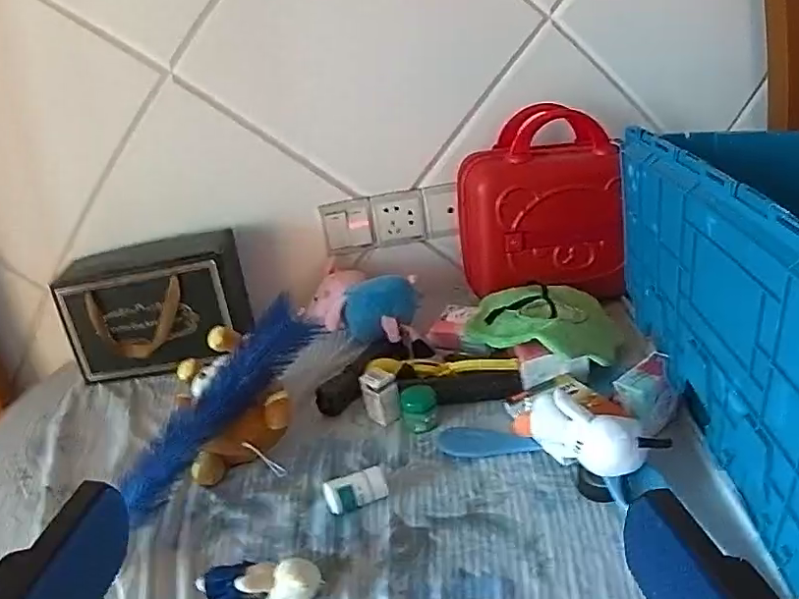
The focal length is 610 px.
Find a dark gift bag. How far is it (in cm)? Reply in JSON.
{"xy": [150, 317], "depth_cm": 85.8}
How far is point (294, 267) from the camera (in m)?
0.992
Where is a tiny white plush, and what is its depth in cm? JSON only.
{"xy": [278, 582], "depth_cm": 48.3}
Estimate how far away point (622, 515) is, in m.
0.532
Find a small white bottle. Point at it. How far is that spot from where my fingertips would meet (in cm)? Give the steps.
Where the fingertips would meet: pixel (368, 473), depth ≈ 13.1 cm
Small white bottle: pixel (357, 489), depth ≈ 59.4 cm
Forward = object depth - fingertip depth = 59.4 - 13.1 = 46.3 cm
Right of the fingertips ≈ -1.3 cm
Down from the fingertips ≈ 14.0 cm
Distance = √(forward² + right² + down²) = √(46.3² + (-1.3)² + 14.0²) = 48.4 cm
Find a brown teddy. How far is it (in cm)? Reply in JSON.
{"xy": [244, 428], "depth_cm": 64.7}
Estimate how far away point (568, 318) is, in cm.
73.5
